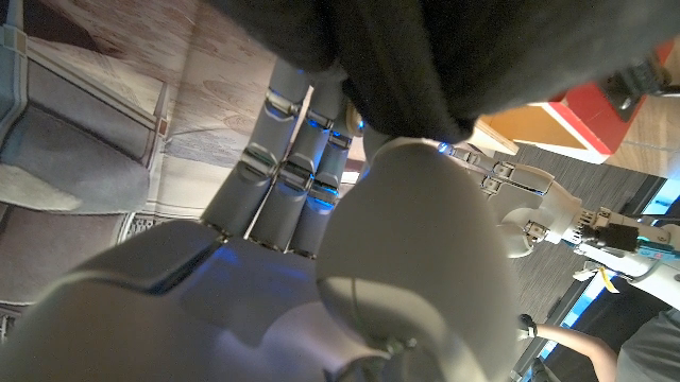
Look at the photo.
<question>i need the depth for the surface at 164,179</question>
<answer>The surface at 164,179 lies at roughly 39.8 centimeters from the camera.</answer>
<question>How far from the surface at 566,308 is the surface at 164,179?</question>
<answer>A straight line from the surface at 164,179 to the surface at 566,308 would be 215.7 centimeters long.</answer>
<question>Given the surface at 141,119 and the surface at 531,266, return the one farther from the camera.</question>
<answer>Between the surface at 531,266 and the surface at 141,119, the one that lies farther from the camera is the surface at 531,266.</answer>
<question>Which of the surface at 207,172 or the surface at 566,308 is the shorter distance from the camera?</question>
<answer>Weighing the surface at 207,172 against the surface at 566,308 for camera distance, the nearer is the surface at 207,172.</answer>
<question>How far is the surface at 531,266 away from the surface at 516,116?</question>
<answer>The distance from the surface at 531,266 to the surface at 516,116 is 185.8 centimeters.</answer>
